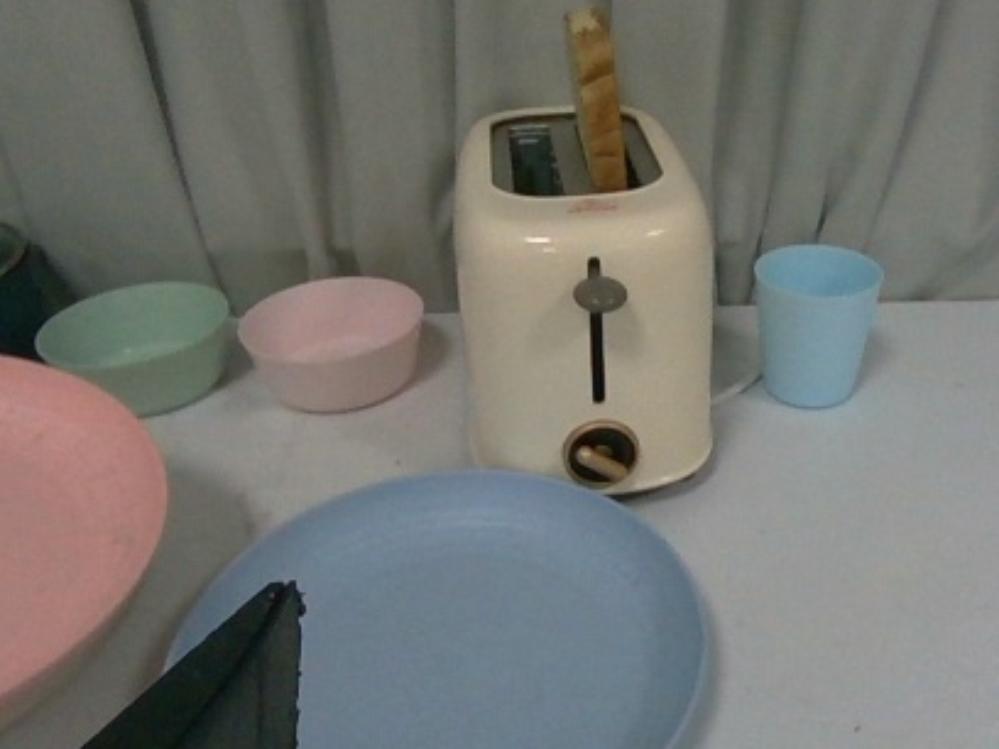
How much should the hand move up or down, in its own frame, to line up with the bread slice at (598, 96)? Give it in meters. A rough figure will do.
down: 0.06
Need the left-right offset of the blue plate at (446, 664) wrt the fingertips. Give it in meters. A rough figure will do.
left: 0.07
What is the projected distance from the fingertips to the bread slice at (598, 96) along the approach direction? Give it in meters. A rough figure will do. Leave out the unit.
0.43
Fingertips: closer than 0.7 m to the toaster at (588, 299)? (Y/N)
Y
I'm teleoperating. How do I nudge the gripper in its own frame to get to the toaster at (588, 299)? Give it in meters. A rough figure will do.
left: 0.01, down: 0.13, forward: 0.33
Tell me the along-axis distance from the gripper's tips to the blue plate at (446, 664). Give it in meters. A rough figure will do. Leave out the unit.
0.23
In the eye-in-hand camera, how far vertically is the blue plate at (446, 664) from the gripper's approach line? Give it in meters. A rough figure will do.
down: 0.26
